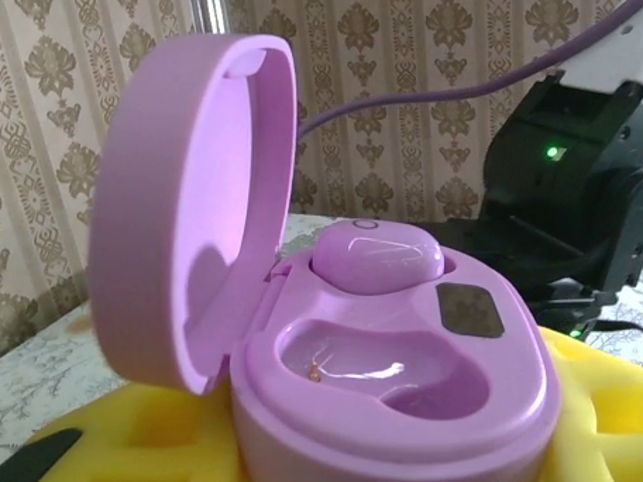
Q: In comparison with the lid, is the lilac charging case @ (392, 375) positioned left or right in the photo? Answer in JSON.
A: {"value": "right"}
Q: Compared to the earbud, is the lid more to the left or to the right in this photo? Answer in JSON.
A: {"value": "left"}
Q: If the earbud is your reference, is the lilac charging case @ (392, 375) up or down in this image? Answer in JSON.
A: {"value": "down"}
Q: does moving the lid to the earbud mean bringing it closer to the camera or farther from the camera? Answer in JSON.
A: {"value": "farther"}
